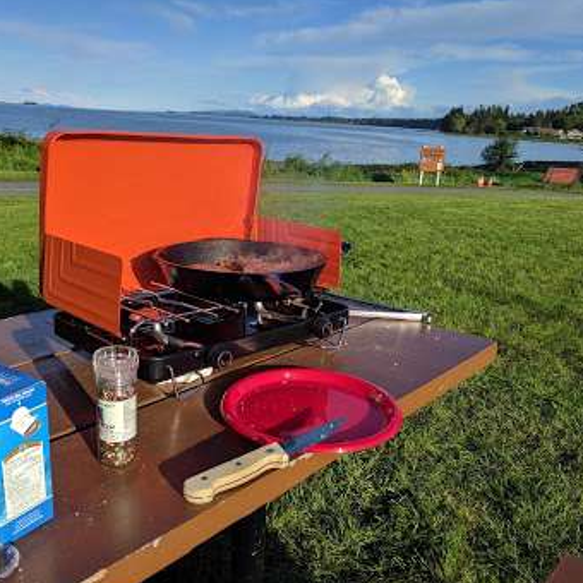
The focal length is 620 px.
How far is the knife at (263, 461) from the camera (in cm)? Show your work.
Edges: (183, 497), (342, 424)
Real span parallel to the image plane ≈ 33.0 cm
Span in pixels = sqrt((342 - 183)^2 + (497 - 424)^2) = 175 px
Distance from the camera = focal length * real span / span in pixels = 620 * 33.0 / 175 = 116.9 cm
